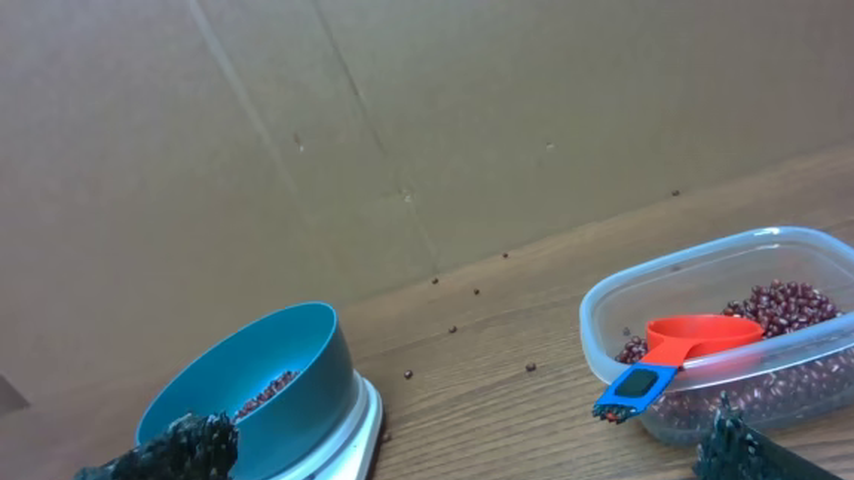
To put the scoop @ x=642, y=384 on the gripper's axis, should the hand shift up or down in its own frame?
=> down
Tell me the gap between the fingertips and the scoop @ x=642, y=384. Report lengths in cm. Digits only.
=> 14.6
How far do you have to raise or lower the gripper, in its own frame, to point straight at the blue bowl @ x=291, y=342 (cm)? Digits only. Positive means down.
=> 18.5
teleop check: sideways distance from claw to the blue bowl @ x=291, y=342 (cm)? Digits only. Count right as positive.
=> -17.3
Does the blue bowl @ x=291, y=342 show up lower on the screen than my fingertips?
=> no
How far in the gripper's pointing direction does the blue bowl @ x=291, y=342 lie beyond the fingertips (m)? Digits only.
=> 0.313
